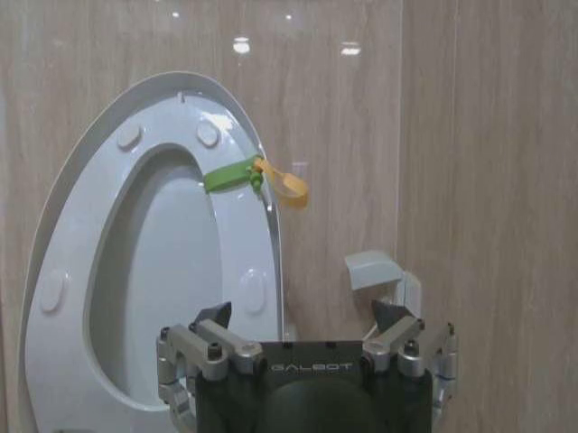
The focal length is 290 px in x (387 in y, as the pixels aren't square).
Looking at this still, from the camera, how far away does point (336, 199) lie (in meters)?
0.715

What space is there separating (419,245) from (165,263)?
1.580ft

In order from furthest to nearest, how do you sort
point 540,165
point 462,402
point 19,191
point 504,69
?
point 19,191, point 462,402, point 504,69, point 540,165

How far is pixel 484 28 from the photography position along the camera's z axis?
41.7 centimetres

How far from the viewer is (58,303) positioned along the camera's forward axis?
0.413 meters

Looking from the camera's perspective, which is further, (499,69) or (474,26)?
(474,26)

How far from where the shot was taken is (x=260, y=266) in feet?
1.360

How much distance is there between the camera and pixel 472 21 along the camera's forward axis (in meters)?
0.444

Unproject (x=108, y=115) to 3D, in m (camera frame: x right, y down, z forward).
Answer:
(-0.318, -0.138, 0.499)

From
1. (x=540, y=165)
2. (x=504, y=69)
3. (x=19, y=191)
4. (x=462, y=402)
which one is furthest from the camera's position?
(x=19, y=191)

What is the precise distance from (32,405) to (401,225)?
27.59 inches

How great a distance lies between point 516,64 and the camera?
1.164 feet

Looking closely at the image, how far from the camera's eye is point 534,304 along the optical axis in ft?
1.036

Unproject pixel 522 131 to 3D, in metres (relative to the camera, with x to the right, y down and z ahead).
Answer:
(0.271, -0.080, 0.341)

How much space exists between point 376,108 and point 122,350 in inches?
25.40

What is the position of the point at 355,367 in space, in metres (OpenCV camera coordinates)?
(0.025, 0.045, 0.119)

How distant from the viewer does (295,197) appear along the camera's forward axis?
423 millimetres

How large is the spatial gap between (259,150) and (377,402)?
383mm

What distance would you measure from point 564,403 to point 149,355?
1.720 feet

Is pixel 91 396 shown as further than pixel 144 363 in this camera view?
No

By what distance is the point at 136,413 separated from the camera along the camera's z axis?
1.247ft

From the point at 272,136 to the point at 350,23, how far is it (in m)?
0.283
